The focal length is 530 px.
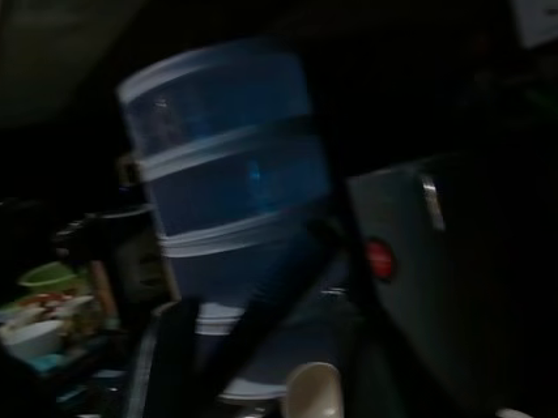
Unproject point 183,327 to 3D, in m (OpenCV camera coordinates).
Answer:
(-0.016, 0.019, 0.085)

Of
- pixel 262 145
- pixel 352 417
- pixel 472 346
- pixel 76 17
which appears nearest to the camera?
pixel 352 417

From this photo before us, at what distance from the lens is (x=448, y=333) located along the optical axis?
1.541 feet

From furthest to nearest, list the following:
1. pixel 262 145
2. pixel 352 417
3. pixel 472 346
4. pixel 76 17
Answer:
pixel 76 17 → pixel 262 145 → pixel 472 346 → pixel 352 417

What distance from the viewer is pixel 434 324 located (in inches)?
18.63

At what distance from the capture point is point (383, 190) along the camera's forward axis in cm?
47.6

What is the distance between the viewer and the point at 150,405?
68 mm

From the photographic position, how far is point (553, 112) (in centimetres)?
40.3

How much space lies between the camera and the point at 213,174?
0.592 meters

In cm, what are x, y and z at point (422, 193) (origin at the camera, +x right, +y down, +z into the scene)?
(11.9, -1.3, 45.5)

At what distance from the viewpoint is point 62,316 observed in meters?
1.042

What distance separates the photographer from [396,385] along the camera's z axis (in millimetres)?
77

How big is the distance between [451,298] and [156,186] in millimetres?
354

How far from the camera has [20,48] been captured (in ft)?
3.047

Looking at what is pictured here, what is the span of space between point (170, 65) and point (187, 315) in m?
0.523

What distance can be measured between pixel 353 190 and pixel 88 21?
2.182 ft

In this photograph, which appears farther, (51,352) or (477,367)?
(51,352)

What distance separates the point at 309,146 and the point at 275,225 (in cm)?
10.3

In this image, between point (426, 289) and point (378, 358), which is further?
point (426, 289)

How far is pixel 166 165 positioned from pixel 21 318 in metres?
0.731

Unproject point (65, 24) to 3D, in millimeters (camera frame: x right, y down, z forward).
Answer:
(-373, -325, 894)

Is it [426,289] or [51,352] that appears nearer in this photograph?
[426,289]

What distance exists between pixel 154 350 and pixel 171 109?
1.771 feet
